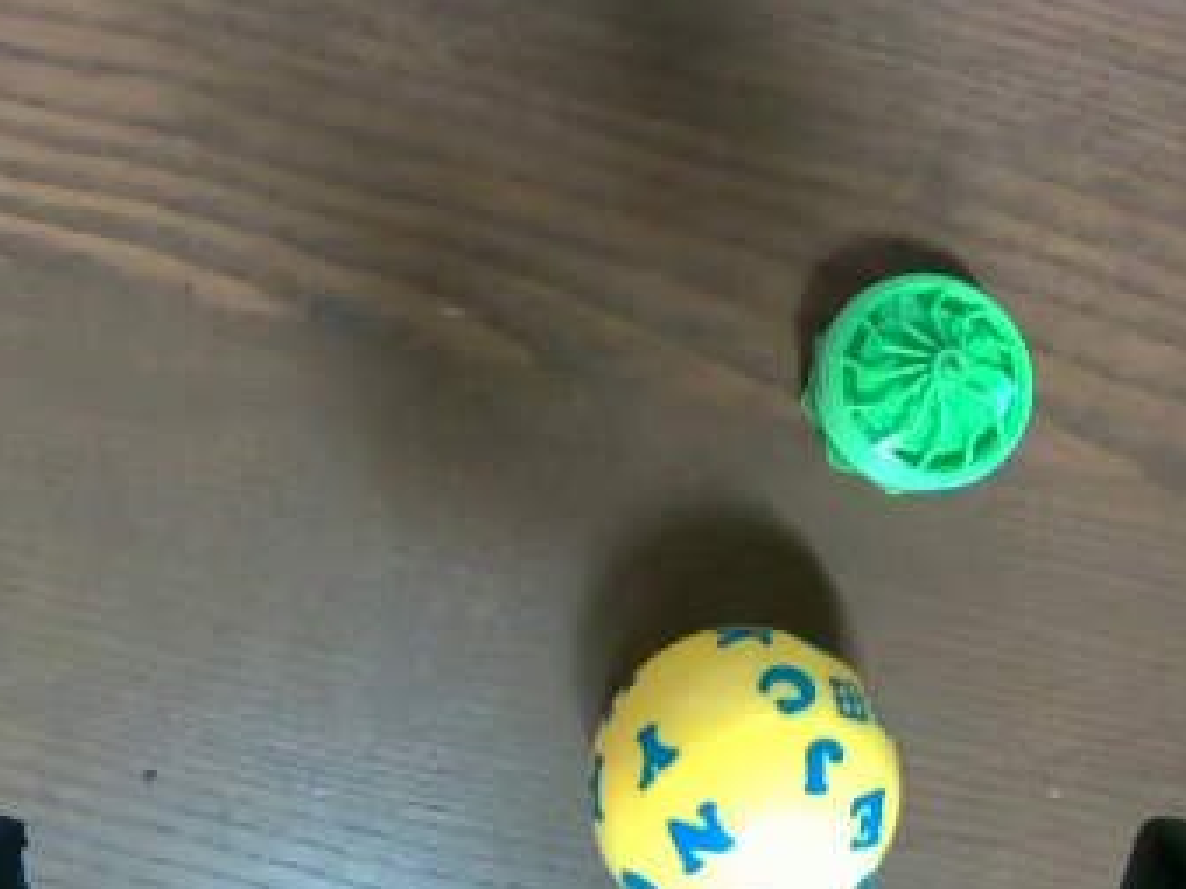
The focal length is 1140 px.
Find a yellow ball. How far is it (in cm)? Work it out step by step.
Location: (746, 757)
Opposite edges: (593, 785), (897, 785)
Size in pixels = 897 - 593 = 304 px
True size ~ 6.1 cm
Depth = focal length * true size / size in pixels = 1140 * 6.1 / 304 = 22.9 cm
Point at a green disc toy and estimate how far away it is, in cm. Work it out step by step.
Location: (918, 390)
Opposite edges: (809, 383), (1030, 383)
Size in pixels = 1030 - 809 = 221 px
True size ~ 5.2 cm
Depth = focal length * true size / size in pixels = 1140 * 5.2 / 221 = 26.8 cm
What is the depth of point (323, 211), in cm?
29.0
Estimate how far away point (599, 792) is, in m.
0.238
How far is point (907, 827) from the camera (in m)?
0.281
